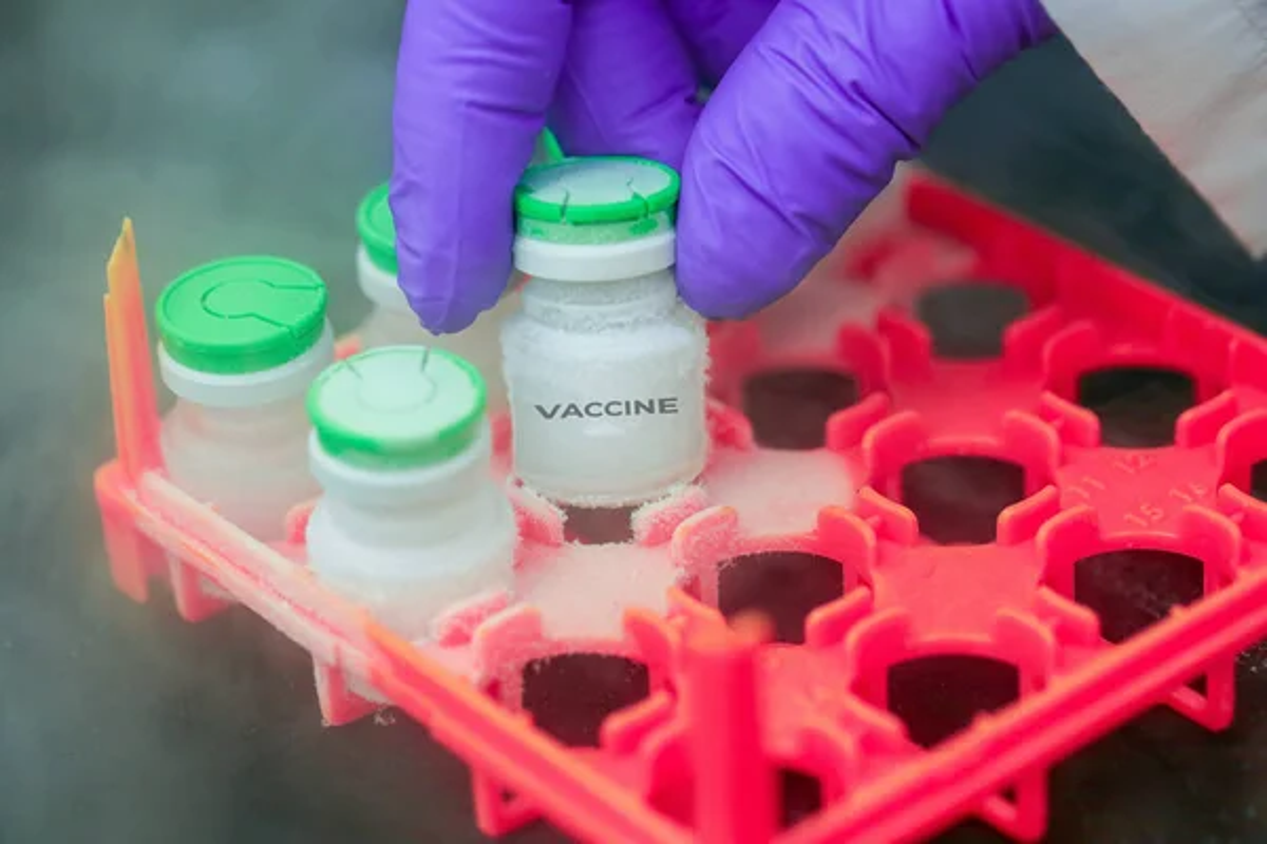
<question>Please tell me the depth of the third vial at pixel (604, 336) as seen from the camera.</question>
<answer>It's about 34.4 centimetres away.</answer>
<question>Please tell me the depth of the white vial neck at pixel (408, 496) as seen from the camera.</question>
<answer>It's about 32.3 centimetres away.</answer>
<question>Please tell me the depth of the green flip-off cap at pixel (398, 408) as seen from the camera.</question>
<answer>It's about 32.8 centimetres away.</answer>
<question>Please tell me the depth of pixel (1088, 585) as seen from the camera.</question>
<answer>It's about 35.7 centimetres away.</answer>
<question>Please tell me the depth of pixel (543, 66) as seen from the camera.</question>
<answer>It's about 35.0 centimetres away.</answer>
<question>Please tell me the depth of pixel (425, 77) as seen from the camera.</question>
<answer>It's about 34.5 centimetres away.</answer>
